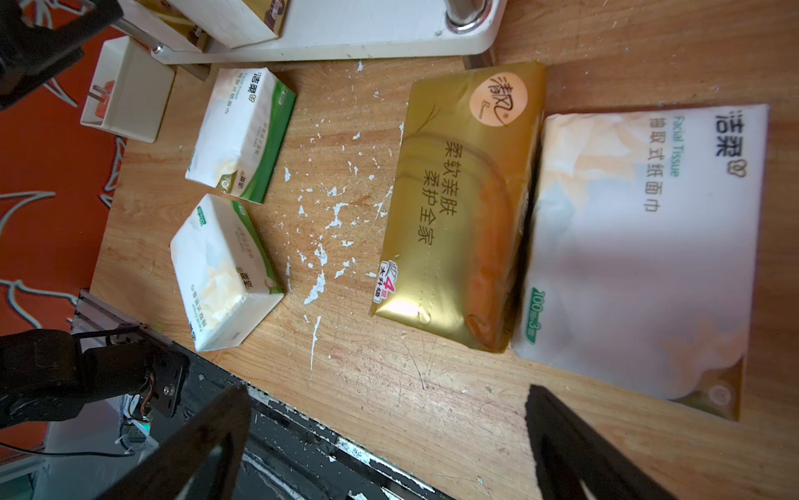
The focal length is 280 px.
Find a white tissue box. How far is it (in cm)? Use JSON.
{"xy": [229, 285], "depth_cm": 27.3}
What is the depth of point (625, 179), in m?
0.141
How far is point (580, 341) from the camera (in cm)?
14.0
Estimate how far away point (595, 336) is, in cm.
13.7
